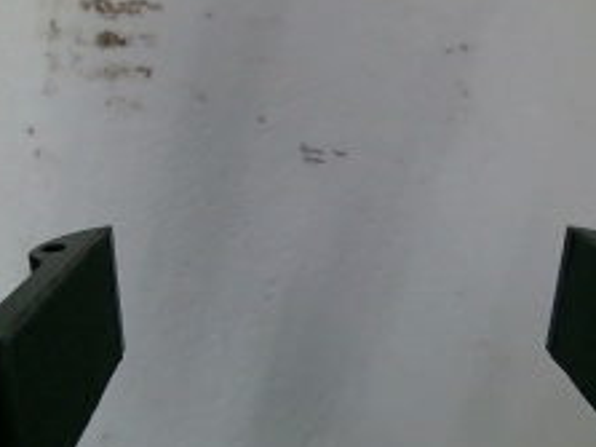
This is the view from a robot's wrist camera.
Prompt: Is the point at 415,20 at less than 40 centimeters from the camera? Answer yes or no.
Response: Yes

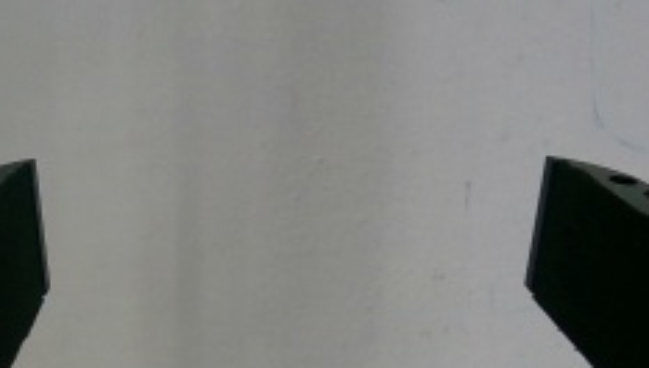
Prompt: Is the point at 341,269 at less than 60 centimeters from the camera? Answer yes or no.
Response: Yes

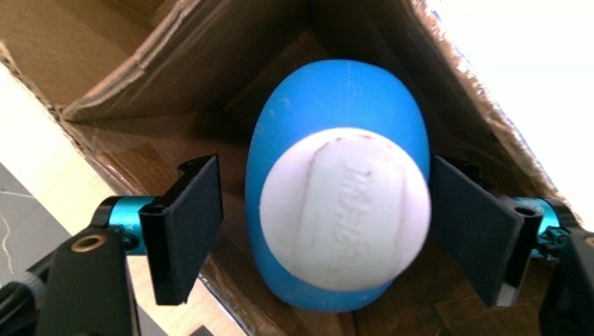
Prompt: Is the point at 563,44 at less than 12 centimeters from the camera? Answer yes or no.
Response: No

